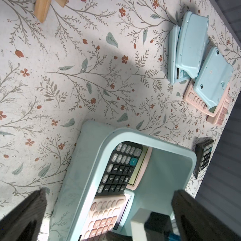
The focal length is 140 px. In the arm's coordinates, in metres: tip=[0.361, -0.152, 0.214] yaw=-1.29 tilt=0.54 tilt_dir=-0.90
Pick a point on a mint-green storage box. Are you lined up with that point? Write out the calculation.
Mint-green storage box: at (165, 144)
Going straight down, the gripper lands at: (57, 122)
Offset right in the picture: about 0.125 m
Offset up in the picture: about -0.011 m
Picture right, in the arm's axes = (cos(yaw), sin(yaw)) = (cos(-1.29), sin(-1.29)) = (0.277, -0.961)
Picture up, in the arm's axes = (-sin(yaw), cos(yaw)) = (0.961, 0.277)
Move = offset right * picture right + offset up * picture up = 0.125 * (0.277, -0.961) + (-0.011) * (0.961, 0.277) = (0.024, -0.123) m
Goal = tip + move = (0.361, -0.152) + (0.024, -0.123) = (0.385, -0.275) m
Length of the move = sqrt(0.024^2 + (-0.123)^2) = 0.125 m
Lined up (within 0.02 m)? 0.125 >= 0.02, so no
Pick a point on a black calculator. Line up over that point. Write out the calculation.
Black calculator: at (119, 169)
Going straight down, the gripper lands at: (57, 122)
Offset right in the picture: about 0.102 m
Offset up in the picture: about -0.091 m
Picture right, in the arm's axes = (cos(yaw), sin(yaw)) = (cos(-1.29), sin(-1.29)) = (0.277, -0.961)
Picture up, in the arm's axes = (-sin(yaw), cos(yaw)) = (0.961, 0.277)
Move = offset right * picture right + offset up * picture up = 0.102 * (0.277, -0.961) + (-0.091) * (0.961, 0.277) = (-0.059, -0.123) m
Goal = tip + move = (0.361, -0.152) + (-0.059, -0.123) = (0.302, -0.275) m
Length of the move = sqrt((-0.059)^2 + (-0.123)^2) = 0.136 m
Lined up already (within 0.02 m)? 0.136 >= 0.02, so no
